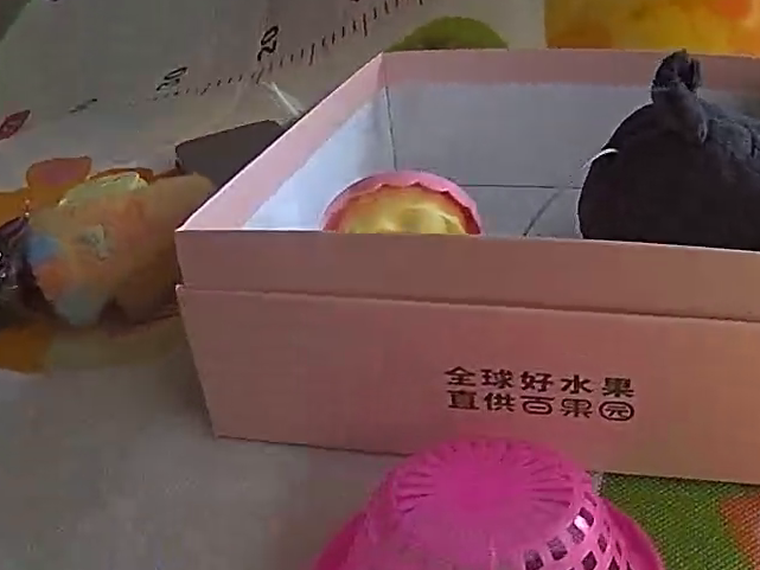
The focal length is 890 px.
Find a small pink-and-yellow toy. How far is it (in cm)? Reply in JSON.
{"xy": [401, 206], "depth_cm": 28.0}
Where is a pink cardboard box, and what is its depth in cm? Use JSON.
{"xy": [566, 394], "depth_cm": 22.4}
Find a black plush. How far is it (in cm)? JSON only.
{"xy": [729, 167], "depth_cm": 24.3}
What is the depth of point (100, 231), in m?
0.347
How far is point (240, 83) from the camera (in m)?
0.638
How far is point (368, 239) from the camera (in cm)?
21.7
